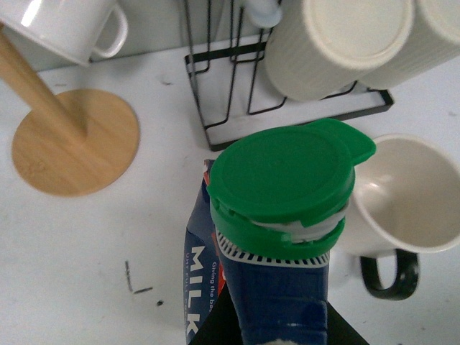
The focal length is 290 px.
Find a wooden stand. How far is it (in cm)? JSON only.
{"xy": [75, 147], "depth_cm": 28.9}
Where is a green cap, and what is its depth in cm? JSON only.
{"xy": [284, 173], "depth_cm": 6.3}
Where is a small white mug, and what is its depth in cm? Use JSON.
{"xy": [65, 24], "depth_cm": 18.9}
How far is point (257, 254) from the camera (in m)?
0.06
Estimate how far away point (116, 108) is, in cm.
30.9
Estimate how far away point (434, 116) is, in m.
0.34
